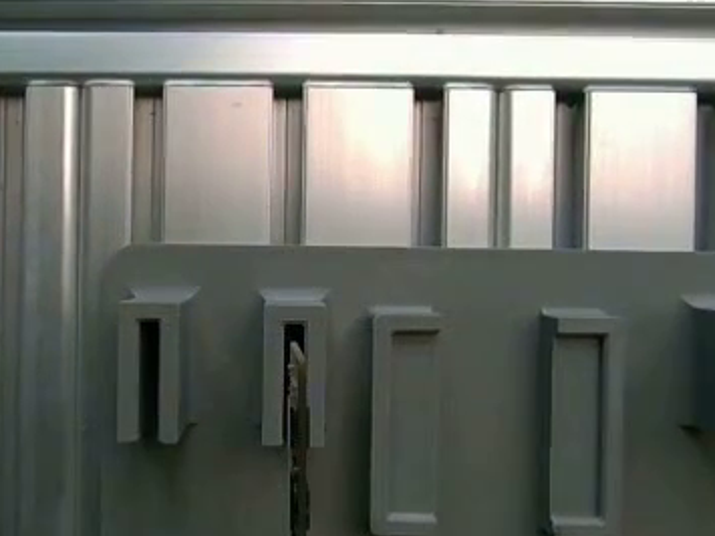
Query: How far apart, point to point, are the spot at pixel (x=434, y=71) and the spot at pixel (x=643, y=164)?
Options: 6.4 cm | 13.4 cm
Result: 6.4 cm
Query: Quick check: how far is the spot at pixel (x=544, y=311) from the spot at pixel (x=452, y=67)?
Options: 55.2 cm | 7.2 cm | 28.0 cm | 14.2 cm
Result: 7.2 cm
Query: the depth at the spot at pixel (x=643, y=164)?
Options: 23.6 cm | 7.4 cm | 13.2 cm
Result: 23.6 cm
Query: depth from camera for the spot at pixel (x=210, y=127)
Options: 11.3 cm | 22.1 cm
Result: 22.1 cm
